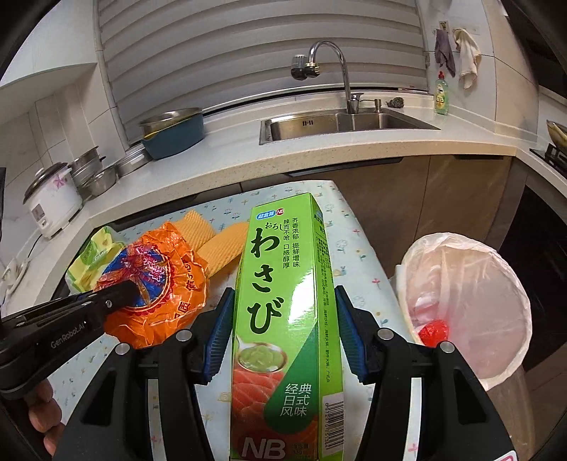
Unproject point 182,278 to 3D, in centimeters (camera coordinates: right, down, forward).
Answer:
(-8.7, 3.4, 17.1)

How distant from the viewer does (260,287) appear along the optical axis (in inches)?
4.24

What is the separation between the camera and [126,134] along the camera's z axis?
85.7 cm

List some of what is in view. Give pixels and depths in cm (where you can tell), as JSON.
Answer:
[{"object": "white bag", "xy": [471, 302]}, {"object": "tall green wasabi box", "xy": [284, 302], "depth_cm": 10.0}]

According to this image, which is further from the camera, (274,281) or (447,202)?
(447,202)

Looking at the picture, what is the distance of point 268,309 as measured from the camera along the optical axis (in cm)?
10.0

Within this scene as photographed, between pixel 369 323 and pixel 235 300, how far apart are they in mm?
67

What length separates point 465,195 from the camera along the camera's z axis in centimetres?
56.4

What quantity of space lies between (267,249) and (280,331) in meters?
0.04

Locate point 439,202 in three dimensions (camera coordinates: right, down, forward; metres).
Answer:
(0.498, -0.117, 0.575)

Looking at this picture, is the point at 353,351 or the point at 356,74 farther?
the point at 356,74

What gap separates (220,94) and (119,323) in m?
1.03

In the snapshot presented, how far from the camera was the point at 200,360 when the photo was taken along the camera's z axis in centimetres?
6.7

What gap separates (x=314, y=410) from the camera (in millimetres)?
70

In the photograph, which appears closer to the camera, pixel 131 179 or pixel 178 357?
pixel 178 357

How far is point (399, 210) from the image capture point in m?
0.58

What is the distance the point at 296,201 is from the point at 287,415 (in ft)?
0.38

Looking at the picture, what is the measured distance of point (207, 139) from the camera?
764 millimetres
